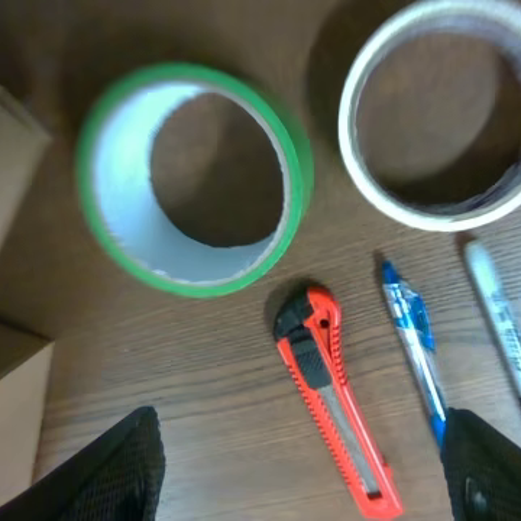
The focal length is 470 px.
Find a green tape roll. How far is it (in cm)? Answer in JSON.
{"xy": [188, 268], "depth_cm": 20.5}
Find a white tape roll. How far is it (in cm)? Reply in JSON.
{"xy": [494, 20], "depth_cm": 18.1}
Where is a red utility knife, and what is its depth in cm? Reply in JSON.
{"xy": [307, 323], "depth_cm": 23.7}
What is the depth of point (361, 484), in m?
0.268
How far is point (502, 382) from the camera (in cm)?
24.5
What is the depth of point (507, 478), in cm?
6.7
